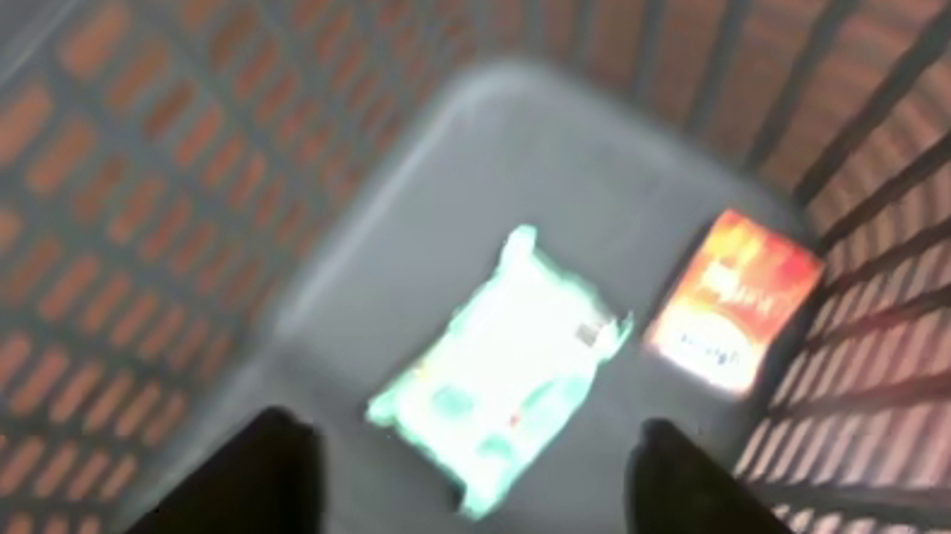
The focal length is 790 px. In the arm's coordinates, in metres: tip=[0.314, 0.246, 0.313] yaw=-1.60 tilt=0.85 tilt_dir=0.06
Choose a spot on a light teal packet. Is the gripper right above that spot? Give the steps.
Light teal packet: pixel (499, 374)
Going straight down, the gripper lands at: (529, 490)
Gap right in the picture: about -0.013 m
Gap up in the picture: about 0.053 m
Picture right, in the arm's axes = (cos(yaw), sin(yaw)) = (cos(-1.60), sin(-1.60)) = (-0.029, -1.000)
Picture up, in the arm's axes = (-sin(yaw), cos(yaw)) = (1.000, -0.029)
Move = gap right * picture right + gap up * picture up = -0.013 * (-0.029, -1.000) + 0.053 * (1.000, -0.029) = (0.053, 0.011) m
New position = tip + move = (0.314, 0.246) + (0.053, 0.011) = (0.367, 0.257) m
Distance to move = sqrt(0.053^2 + 0.011^2) = 0.054 m
Lined up (within 0.02 m)? 0.054 >= 0.02, so no
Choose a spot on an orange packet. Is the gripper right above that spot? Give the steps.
Orange packet: pixel (733, 297)
Going straight down, the gripper lands at: (529, 490)
Gap right in the picture: about 0.097 m
Gap up in the picture: about 0.083 m
Picture right, in the arm's axes = (cos(yaw), sin(yaw)) = (cos(-1.60), sin(-1.60)) = (-0.029, -1.000)
Picture up, in the arm's axes = (-sin(yaw), cos(yaw)) = (1.000, -0.029)
Move = gap right * picture right + gap up * picture up = 0.097 * (-0.029, -1.000) + 0.083 * (1.000, -0.029) = (0.080, -0.099) m
New position = tip + move = (0.314, 0.246) + (0.080, -0.099) = (0.394, 0.147) m
Distance to move = sqrt(0.080^2 + (-0.099)^2) = 0.127 m
Lined up (within 0.02 m)? 0.127 >= 0.02, so no
